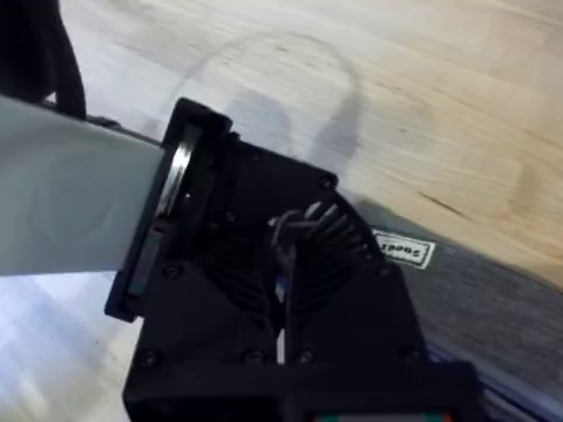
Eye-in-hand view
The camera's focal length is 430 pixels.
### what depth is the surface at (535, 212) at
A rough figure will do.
about 27 cm

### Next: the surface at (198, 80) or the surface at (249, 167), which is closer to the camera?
the surface at (249, 167)

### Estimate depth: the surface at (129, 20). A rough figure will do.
about 41 cm

